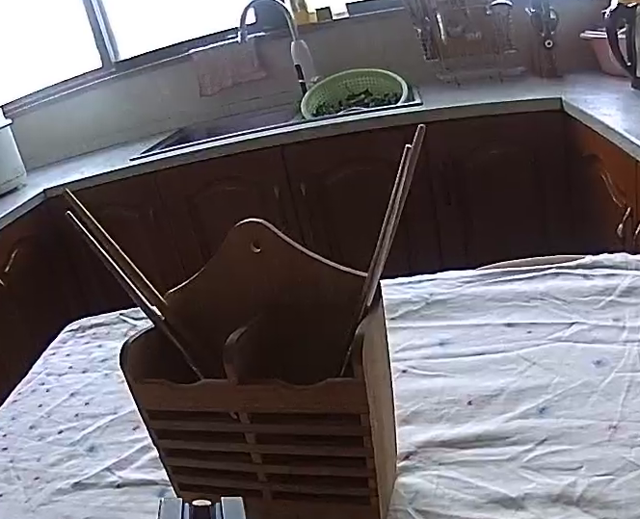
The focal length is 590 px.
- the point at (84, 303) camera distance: 1740 mm
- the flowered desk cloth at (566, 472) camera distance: 362 mm
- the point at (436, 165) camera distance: 1446 mm
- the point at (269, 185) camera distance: 1525 mm
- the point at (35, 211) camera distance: 1558 mm
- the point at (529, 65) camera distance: 1677 mm
